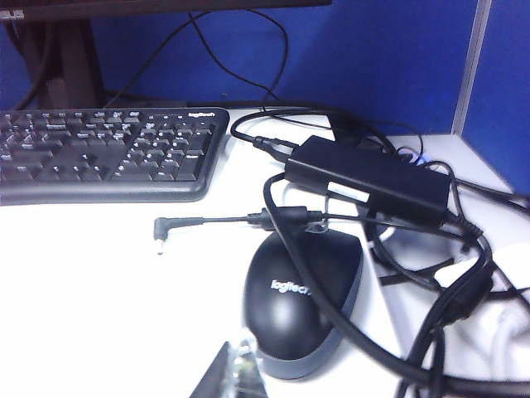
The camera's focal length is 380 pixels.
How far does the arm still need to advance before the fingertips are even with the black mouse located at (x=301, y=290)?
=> 7.0 cm from the fingertips.
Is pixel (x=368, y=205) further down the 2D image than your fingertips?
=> No.
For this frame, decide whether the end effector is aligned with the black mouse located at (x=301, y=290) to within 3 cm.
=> no
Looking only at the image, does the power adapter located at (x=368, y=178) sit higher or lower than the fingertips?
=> The power adapter located at (x=368, y=178) is higher in the image.
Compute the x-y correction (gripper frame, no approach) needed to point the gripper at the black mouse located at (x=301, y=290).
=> To line the gripper up with the black mouse located at (x=301, y=290) in its own frame, it should move 2.3 cm to the right and 5.1 cm down.
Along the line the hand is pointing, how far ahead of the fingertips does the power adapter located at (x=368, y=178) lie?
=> That'd be 20.5 cm.
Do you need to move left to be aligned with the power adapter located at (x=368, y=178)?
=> no
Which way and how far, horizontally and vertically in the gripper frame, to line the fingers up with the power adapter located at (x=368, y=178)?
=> Shift 8.3 cm to the right and 6.3 cm down.
